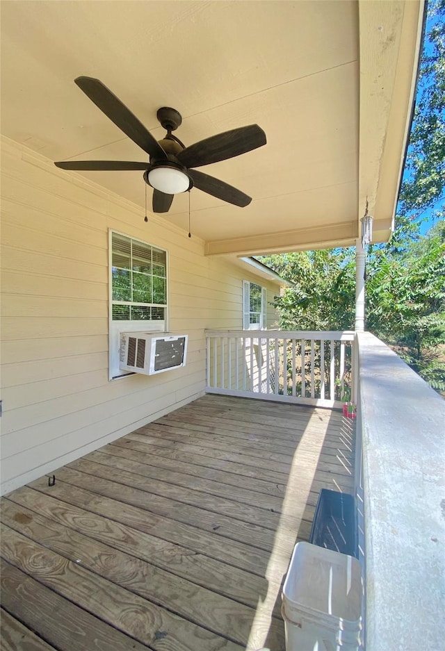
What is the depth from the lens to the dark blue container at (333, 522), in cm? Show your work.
Opposite edges: (332, 490), (332, 551)
Real span parallel to the image plane ≈ 32.4 cm
Span in the image = 551 − 490 = 61 px
Focal length ≈ 280 px
Distance = focal length × real span / span in the image = 280 × 32.4 / 61 = 148.7 cm
